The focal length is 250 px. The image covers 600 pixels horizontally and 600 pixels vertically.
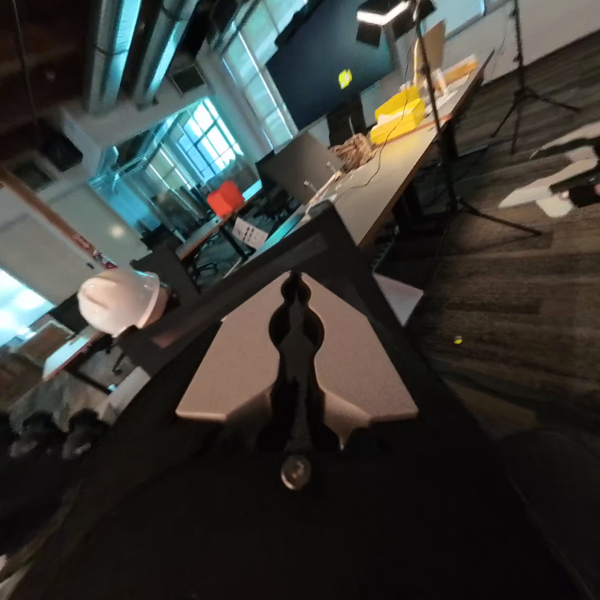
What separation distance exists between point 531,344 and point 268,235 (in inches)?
112.27

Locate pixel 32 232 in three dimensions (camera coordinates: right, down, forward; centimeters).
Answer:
(-509.1, -129.0, 479.9)

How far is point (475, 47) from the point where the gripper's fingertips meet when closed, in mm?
5311

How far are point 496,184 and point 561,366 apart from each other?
155.1 cm

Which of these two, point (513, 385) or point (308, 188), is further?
point (308, 188)

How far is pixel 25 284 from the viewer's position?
4751mm

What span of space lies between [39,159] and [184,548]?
7366mm

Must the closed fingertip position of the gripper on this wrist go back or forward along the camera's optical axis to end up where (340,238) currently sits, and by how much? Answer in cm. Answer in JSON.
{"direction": "forward", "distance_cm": 21.8}

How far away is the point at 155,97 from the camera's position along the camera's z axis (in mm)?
4894

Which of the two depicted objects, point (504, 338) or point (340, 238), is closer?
point (340, 238)

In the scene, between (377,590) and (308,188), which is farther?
(308,188)

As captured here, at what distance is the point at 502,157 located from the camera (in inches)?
82.92

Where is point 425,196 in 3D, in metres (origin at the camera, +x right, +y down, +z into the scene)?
(1.152, -0.948, 2.311)

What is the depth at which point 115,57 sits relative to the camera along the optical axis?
3.262 meters

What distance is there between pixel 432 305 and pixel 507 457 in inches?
47.63

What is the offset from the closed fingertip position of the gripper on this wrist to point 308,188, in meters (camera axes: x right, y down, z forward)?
(0.043, -0.550, 1.124)

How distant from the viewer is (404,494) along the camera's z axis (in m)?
0.047

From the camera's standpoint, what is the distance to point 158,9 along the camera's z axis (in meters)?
3.067

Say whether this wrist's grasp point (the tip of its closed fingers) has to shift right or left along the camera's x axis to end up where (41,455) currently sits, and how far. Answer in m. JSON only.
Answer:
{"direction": "left", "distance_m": 0.661}

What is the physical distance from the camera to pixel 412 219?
2065mm

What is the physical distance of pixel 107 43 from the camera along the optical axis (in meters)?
3.024

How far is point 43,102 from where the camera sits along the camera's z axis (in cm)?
376.8

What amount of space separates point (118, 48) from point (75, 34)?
1.893 feet

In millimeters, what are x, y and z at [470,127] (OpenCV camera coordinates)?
(1958, -1972, 2886)

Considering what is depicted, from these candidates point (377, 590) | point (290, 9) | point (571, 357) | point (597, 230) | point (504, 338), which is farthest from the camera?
point (290, 9)

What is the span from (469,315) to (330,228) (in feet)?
3.919

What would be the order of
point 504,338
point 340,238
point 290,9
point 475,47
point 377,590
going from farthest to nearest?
1. point 290,9
2. point 475,47
3. point 504,338
4. point 340,238
5. point 377,590
